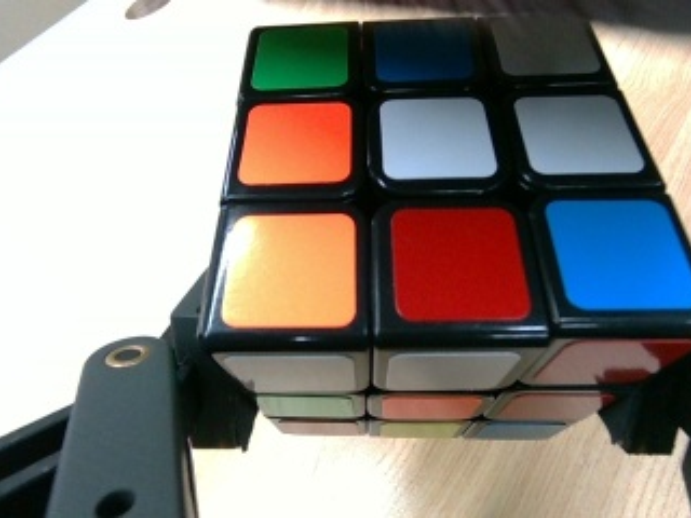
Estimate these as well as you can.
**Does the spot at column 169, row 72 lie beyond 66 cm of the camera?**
No

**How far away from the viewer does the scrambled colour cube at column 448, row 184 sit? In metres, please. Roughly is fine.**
0.07 m

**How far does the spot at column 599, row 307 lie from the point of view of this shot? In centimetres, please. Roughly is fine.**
6 cm

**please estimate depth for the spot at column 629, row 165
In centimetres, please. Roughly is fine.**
7 cm

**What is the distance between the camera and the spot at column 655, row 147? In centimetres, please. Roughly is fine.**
19 cm

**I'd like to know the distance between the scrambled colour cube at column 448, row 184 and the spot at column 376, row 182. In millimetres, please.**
11 mm

